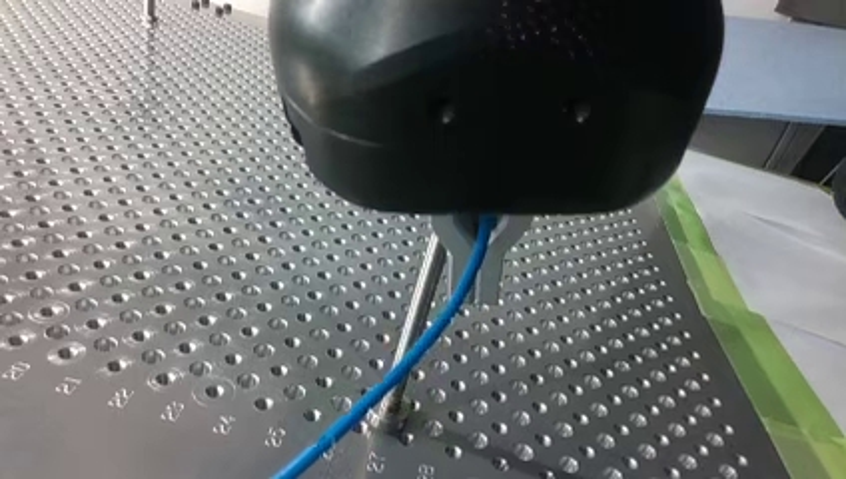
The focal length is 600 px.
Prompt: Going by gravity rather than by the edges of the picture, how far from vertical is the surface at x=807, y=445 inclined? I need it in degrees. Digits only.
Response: 89

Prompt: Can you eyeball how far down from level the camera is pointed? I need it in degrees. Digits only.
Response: 28

